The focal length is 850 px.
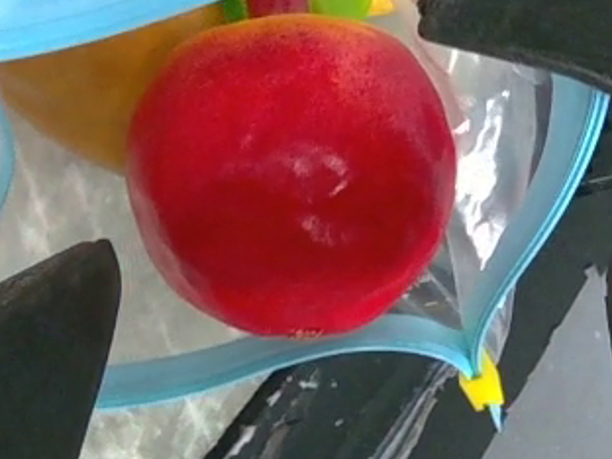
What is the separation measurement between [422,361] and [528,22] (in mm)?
262

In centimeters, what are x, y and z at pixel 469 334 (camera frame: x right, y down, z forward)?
(3.9, 2.5, 20.1)

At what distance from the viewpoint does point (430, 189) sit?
0.516 ft

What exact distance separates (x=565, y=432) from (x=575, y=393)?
2.1 centimetres

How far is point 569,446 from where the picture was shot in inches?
17.35

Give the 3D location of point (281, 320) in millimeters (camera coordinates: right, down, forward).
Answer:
(-4, 17, 162)

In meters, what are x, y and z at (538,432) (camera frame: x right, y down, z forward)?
(0.118, 0.102, 0.425)

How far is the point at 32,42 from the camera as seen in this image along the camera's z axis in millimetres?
115

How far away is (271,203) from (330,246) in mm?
13

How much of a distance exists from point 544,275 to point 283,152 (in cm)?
29.7

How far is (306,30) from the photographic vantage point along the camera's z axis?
0.153 meters

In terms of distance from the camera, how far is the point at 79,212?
285mm

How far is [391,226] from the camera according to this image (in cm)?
15.4

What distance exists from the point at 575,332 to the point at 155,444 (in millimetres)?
231

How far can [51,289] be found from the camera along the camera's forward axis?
126mm

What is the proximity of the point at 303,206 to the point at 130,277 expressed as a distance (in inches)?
6.38

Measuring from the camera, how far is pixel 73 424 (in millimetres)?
137

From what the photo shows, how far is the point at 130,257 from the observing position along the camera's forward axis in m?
0.297
